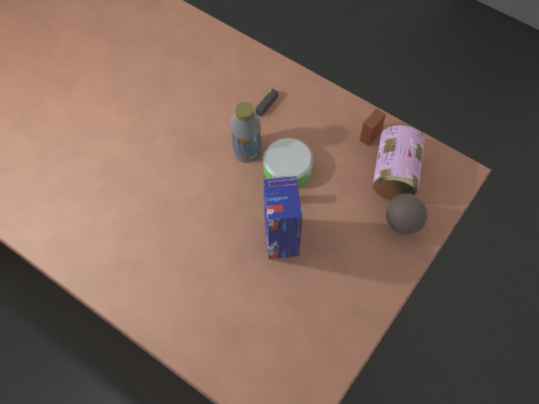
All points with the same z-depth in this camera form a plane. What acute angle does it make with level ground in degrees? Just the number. 28
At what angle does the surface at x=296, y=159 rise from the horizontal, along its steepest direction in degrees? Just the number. 0
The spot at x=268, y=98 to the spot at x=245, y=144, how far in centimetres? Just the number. 14
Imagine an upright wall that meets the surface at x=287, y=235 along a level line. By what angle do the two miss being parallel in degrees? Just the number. 0
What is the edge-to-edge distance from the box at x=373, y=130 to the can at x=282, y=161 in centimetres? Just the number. 10
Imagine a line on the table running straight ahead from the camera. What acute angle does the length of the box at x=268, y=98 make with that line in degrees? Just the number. 35
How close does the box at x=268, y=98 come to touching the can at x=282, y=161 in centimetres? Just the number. 7
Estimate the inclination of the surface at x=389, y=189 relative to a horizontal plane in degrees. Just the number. 90
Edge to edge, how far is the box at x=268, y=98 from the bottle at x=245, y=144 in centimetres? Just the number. 5
